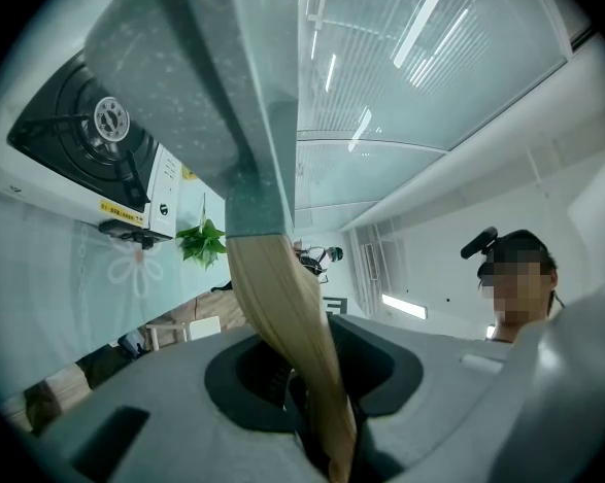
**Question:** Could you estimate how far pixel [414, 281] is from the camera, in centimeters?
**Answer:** 262.1 centimeters

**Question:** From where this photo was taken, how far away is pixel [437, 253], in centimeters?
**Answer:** 202.0 centimeters

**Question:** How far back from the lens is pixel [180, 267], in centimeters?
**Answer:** 36.0 centimeters

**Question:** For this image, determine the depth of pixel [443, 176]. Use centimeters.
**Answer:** 119.9 centimeters

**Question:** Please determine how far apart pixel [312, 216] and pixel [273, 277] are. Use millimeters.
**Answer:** 2234 millimeters

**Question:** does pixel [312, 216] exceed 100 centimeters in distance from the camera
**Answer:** Yes

